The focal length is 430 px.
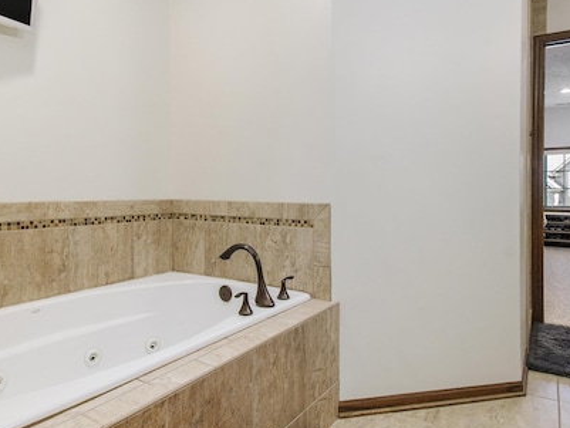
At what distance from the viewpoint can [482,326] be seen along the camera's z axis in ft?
6.79

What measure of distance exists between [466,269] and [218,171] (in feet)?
4.54

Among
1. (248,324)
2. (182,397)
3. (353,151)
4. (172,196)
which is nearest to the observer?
(182,397)

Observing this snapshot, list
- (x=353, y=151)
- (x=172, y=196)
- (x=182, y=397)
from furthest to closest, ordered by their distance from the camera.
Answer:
(x=172, y=196)
(x=353, y=151)
(x=182, y=397)

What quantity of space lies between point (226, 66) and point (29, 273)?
1.39 m

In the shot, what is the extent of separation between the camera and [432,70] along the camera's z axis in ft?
6.41

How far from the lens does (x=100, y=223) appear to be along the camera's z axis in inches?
87.2

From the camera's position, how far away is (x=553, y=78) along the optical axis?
17.3 feet

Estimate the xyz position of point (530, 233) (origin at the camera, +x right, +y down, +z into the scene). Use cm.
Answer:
(171, 13, 296)

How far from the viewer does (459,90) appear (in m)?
1.97

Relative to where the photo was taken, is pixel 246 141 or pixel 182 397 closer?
pixel 182 397

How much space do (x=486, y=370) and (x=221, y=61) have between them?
81.7 inches

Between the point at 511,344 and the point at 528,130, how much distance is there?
1.43 m

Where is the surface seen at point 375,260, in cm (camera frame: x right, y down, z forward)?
(42, 21, 199)

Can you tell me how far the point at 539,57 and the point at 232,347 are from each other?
9.80ft

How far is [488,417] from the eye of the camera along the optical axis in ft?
6.36

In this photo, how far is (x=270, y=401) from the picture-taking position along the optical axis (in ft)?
5.05

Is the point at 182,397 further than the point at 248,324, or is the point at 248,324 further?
the point at 248,324

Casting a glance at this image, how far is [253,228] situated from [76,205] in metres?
0.88

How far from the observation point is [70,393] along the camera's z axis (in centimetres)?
109

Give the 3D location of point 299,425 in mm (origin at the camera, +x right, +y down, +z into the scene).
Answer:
(56, 814, 1696)

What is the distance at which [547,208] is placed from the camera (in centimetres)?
754

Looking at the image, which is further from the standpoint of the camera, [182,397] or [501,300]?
[501,300]
